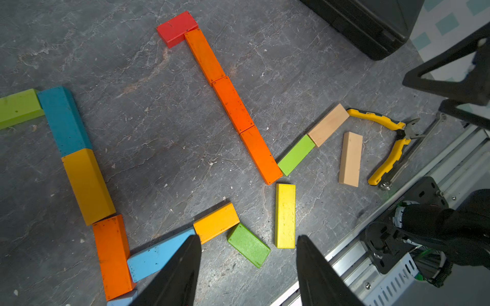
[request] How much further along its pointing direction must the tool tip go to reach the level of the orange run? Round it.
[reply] approximately 21 centimeters
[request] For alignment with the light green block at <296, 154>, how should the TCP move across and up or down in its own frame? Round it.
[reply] right by 8 centimeters, down by 5 centimeters
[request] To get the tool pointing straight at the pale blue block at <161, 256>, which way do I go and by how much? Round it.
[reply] left by 11 centimeters, down by 13 centimeters
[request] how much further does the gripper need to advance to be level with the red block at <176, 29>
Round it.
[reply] approximately 27 centimeters
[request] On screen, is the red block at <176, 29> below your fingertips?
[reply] no
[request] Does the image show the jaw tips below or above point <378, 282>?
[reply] above
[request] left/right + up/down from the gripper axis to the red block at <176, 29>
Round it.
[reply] left by 11 centimeters, up by 12 centimeters
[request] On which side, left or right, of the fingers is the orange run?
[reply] left
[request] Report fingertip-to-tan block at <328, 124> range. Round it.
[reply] approximately 27 centimeters
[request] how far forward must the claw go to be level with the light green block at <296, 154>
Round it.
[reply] approximately 19 centimeters
